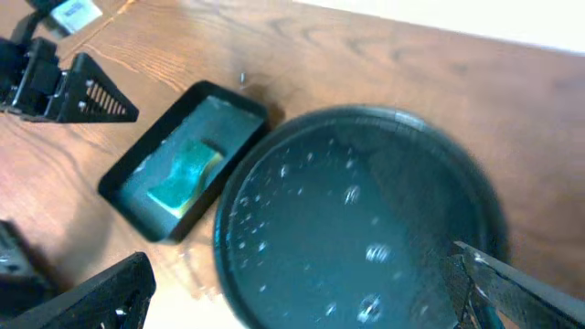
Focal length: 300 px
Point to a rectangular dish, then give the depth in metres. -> <224, 119>, 0.54 m
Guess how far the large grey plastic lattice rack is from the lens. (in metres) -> There isn't a large grey plastic lattice rack in this view.
